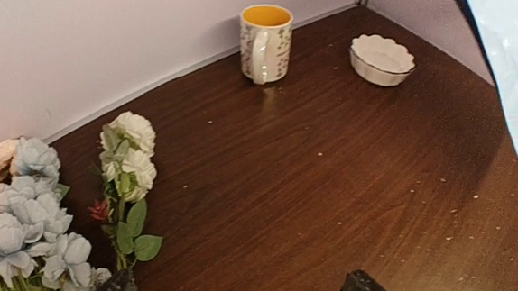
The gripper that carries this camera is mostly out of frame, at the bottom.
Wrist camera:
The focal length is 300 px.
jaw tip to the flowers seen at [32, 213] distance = 9 in
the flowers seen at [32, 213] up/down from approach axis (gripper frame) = down by 3 in
